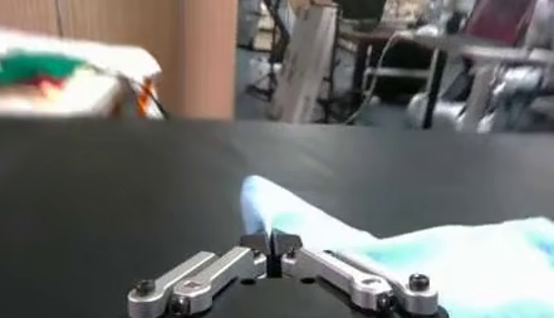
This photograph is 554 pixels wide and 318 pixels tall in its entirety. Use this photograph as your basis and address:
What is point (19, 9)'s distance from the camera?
5.107 feet

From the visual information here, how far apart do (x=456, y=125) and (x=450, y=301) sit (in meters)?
2.754

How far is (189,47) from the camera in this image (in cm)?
180.1

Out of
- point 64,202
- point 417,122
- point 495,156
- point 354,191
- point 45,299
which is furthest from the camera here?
point 417,122

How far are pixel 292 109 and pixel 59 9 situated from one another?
1.586 metres

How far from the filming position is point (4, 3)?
5.164ft

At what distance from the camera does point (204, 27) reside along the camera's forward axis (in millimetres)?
1594

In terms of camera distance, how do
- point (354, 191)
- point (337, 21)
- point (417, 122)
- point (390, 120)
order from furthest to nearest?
point (390, 120) > point (417, 122) > point (337, 21) > point (354, 191)

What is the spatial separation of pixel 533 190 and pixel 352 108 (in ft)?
6.394

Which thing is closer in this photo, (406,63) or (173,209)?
(173,209)

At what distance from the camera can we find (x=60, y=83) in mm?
659

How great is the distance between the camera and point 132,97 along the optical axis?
109.4 cm

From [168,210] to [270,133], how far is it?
228 mm

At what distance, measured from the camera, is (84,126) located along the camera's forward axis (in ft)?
1.755

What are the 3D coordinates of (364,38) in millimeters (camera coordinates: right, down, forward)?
(465, -642, 2198)

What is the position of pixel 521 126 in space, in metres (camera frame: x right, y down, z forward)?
(1.958, -0.265, 3.391)

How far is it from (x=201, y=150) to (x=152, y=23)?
1446mm

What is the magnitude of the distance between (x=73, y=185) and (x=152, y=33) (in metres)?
1.523

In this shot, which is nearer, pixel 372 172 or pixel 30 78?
pixel 372 172

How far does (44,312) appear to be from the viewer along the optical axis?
25.1cm

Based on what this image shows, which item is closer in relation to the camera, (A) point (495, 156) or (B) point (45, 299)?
(B) point (45, 299)

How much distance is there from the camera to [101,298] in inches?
10.53

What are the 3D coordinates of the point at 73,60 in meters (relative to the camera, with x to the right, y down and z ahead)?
(-0.395, -0.190, 0.768)
